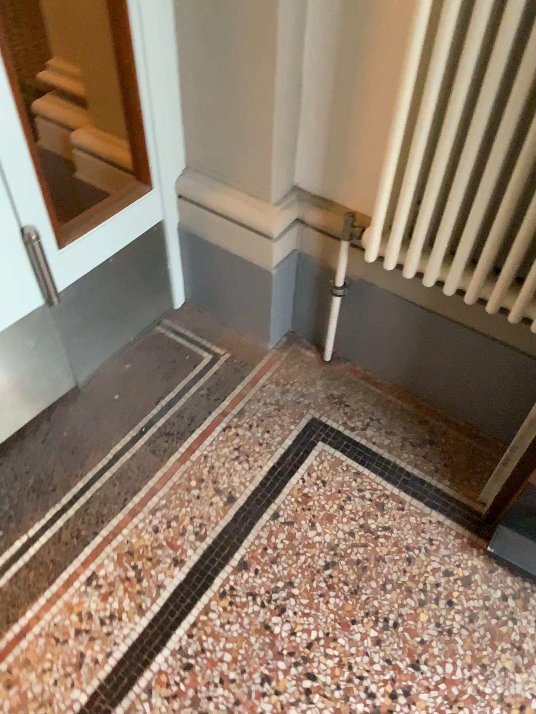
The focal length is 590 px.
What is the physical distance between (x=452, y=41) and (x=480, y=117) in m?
0.13

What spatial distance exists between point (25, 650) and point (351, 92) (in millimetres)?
1285

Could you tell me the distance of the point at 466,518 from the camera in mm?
1340

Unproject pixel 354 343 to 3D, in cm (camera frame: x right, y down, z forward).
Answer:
(24, -2, 161)

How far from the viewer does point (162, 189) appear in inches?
57.4

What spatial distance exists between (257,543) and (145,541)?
0.80ft

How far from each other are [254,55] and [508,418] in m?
1.01

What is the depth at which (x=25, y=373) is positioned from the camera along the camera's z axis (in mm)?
1372

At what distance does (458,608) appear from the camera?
1.23 meters

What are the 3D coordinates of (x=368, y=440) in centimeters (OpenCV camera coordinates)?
(26, 23, 149)

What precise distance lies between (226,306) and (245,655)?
90cm

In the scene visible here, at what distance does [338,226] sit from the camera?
4.56 feet

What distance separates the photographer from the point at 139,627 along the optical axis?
1179 millimetres

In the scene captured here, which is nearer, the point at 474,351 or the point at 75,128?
the point at 474,351

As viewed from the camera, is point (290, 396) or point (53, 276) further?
point (290, 396)

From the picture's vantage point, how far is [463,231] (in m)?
1.14

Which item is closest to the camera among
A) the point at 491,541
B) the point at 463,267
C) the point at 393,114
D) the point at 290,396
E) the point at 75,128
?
the point at 393,114

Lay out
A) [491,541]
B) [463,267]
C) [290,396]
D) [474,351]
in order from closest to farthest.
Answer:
[463,267] < [491,541] < [474,351] < [290,396]

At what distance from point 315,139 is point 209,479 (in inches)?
32.6

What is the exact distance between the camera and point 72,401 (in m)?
1.53

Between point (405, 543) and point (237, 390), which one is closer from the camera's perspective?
point (405, 543)

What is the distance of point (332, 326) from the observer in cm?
160

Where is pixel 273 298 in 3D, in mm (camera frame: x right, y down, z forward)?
(18, -134, 1550)
